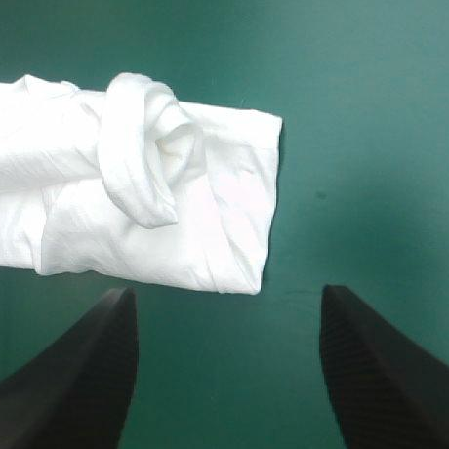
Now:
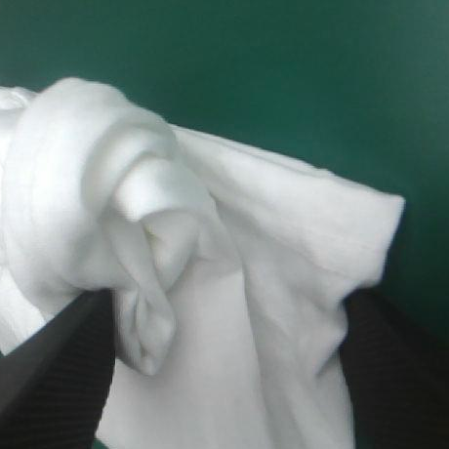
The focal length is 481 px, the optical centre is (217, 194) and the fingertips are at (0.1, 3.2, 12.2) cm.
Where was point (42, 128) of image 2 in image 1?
[121, 94]
